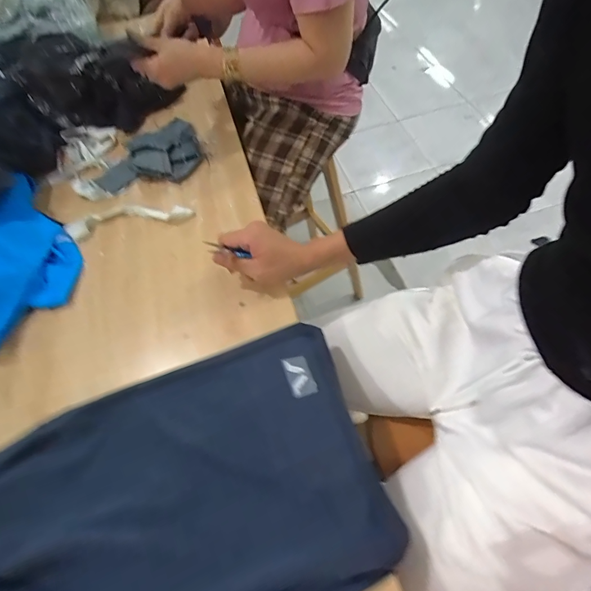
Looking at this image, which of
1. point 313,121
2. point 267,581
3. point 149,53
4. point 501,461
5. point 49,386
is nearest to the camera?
point 267,581

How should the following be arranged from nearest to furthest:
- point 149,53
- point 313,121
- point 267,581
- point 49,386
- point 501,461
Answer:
point 267,581, point 501,461, point 49,386, point 149,53, point 313,121

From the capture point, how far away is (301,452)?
44.6 centimetres

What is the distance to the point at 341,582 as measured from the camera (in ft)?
1.154

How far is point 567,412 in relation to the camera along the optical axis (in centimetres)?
36.9

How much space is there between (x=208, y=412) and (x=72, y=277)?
0.343m

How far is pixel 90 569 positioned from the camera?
1.238 feet

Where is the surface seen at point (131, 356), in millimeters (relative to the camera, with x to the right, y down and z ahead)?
(-244, 91, 548)

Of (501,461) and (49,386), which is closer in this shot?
(501,461)

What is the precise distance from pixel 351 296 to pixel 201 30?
3.213ft

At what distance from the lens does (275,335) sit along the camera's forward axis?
503 millimetres

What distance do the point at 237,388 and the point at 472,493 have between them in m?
0.301

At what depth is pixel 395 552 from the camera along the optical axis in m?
0.369

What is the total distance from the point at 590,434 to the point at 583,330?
0.338 ft

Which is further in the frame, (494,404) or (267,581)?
(494,404)

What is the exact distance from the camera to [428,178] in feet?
6.067

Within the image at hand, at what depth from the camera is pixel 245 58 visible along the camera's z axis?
617mm

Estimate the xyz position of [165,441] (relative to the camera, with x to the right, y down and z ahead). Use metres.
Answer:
(-0.156, 0.175, 0.440)

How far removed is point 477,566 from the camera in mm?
387

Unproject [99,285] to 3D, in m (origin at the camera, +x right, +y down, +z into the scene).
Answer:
(-0.322, -0.016, 0.605)

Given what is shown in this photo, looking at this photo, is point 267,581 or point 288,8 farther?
point 288,8

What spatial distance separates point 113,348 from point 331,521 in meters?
0.385

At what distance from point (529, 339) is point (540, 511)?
0.177m
